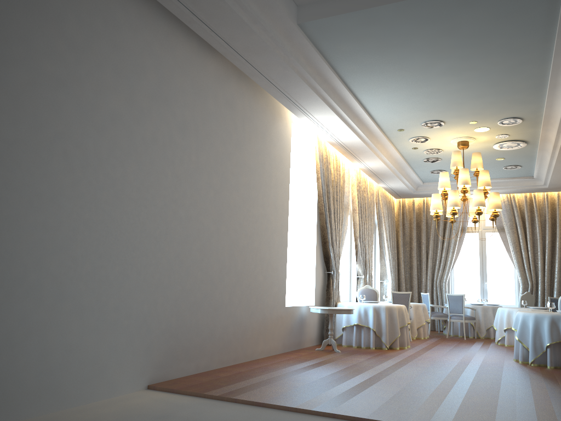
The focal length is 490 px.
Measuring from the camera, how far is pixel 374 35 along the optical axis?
625cm

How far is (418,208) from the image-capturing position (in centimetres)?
1551

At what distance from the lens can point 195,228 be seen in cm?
606

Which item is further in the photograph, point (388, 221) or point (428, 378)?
point (388, 221)

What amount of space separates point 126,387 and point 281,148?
4.82 metres

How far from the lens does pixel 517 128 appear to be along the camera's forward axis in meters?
9.47

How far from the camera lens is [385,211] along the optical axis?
561 inches

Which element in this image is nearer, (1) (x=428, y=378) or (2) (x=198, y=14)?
(2) (x=198, y=14)

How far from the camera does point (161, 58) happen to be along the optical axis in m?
5.57

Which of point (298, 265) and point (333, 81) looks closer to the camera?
point (333, 81)

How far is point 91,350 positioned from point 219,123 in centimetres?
341

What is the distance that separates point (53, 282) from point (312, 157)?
6711 millimetres

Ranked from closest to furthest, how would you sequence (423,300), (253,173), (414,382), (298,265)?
(414,382)
(253,173)
(298,265)
(423,300)

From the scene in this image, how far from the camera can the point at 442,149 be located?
11003 mm

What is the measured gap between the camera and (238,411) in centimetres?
438

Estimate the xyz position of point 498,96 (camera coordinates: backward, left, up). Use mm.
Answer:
(-8001, -3595, 1872)

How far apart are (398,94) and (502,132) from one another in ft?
9.88

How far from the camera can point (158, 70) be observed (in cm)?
551

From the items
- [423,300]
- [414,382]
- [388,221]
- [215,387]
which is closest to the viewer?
[215,387]

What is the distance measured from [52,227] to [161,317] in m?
1.75

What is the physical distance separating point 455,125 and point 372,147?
173cm

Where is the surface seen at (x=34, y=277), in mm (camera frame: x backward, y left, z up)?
(-3997, 2021, -548)

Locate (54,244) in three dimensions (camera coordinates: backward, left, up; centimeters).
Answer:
(-418, 194, -29)
